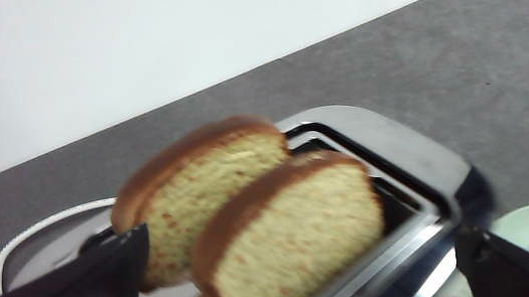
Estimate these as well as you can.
how far left-right is the bread at pixel x=286, y=250 relative to the hand
(in mm)
Answer: 8 mm left, approximately.
remaining TCP advance to the bread at pixel x=286, y=250? (in mm)
Answer: Still 62 mm.
